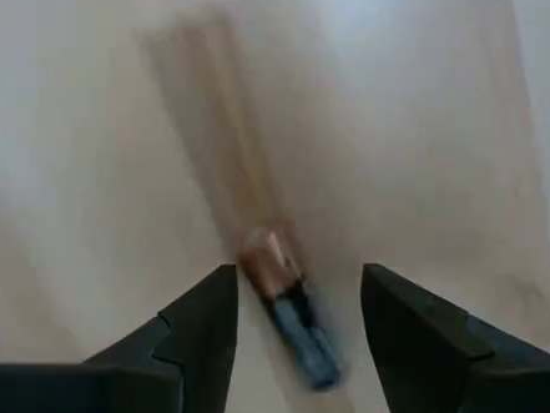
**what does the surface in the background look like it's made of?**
pale wood or a wood-look material

**Depth-wise, which is further back, the spot at pixel (521, 140) or the spot at pixel (415, 295)? Answer in a sentence.**
The spot at pixel (521, 140) is deeper.

**Check which of the spot at pixel (479, 349) and the spot at pixel (286, 305) is farther from the camera. Answer in a sentence.**
I think the spot at pixel (286, 305).

**What depth does the camera see the spot at pixel (107, 302) at? (in centimetres) Answer in a sentence.**
I'd estimate 11.9 cm.

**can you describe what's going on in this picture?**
two black gripper fingers come in from the bottom of the view, spread apart over a pale, light brown surface. a blurry, slanted object lies there, with a brown streak leading to a shiny copper-coloured part and a dark, bluish end between the fingers. the picture is too blurry to say for sure what the object is.

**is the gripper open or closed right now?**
it's open, with a clear gap between the two fingers.

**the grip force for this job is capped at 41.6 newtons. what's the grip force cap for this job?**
the grip force is capped at 41.6 newtons.

**The spot at pixel (191, 367) is how far from the camera? (in centimetres) Tell me briefly.**
Somewhere near 6.2 cm.

